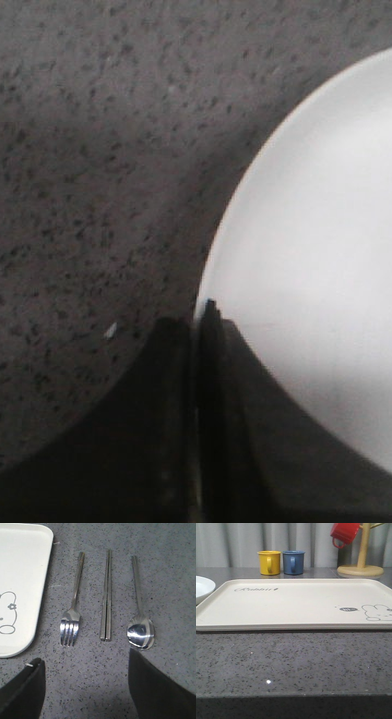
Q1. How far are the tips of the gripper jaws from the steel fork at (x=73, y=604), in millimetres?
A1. The steel fork at (x=73, y=604) is located 181 millimeters from the end effector's fingertips.

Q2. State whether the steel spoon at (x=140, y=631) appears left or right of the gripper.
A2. To center on the steel spoon at (x=140, y=631), the arm must translate right.

